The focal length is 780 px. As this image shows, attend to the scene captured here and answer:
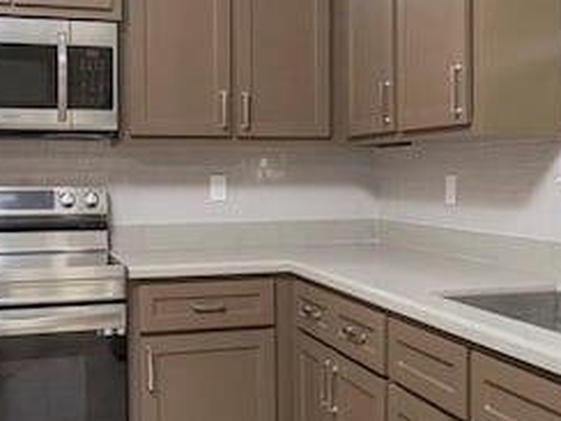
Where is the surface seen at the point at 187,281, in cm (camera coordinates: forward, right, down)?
(280, -34, 25)

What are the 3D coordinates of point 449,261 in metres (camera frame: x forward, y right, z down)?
(2.89, 0.62, 0.18)

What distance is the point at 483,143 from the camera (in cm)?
284

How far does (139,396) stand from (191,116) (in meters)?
1.08

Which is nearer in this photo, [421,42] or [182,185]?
[421,42]

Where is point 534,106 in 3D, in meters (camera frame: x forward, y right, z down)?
(2.36, 0.76, -0.31)

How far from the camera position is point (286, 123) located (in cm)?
321

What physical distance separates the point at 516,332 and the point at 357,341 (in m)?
0.80

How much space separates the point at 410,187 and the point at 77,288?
149cm

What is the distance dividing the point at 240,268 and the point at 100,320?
53 cm

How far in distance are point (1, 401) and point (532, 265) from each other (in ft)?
5.89

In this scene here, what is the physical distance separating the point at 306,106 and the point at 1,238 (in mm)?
1331

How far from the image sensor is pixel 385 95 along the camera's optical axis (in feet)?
9.41

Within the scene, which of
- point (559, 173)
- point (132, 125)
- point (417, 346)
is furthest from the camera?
point (132, 125)

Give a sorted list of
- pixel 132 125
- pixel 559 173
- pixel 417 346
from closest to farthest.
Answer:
pixel 417 346 → pixel 559 173 → pixel 132 125

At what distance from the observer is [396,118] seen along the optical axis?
2.80 m

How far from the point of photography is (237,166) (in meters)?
3.49

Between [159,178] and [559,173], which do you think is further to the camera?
[159,178]

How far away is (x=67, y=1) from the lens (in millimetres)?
2789

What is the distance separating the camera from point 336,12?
3.24 meters

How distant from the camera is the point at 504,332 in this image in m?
1.60

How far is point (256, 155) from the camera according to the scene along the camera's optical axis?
3.52m

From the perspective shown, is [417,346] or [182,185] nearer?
[417,346]
